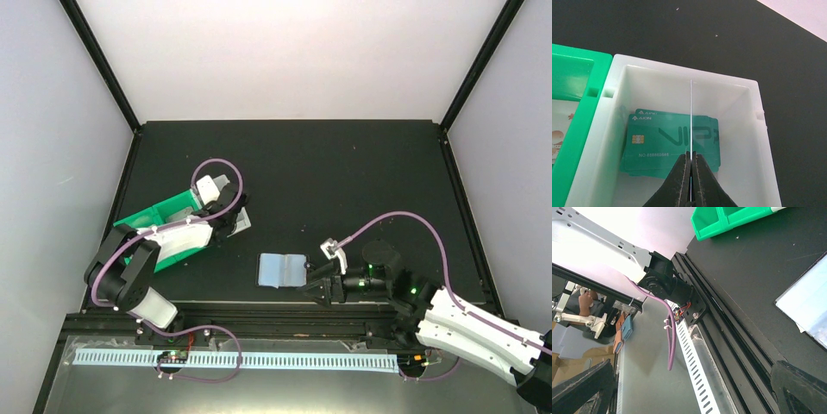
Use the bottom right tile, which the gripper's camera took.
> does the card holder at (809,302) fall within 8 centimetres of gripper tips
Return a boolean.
False
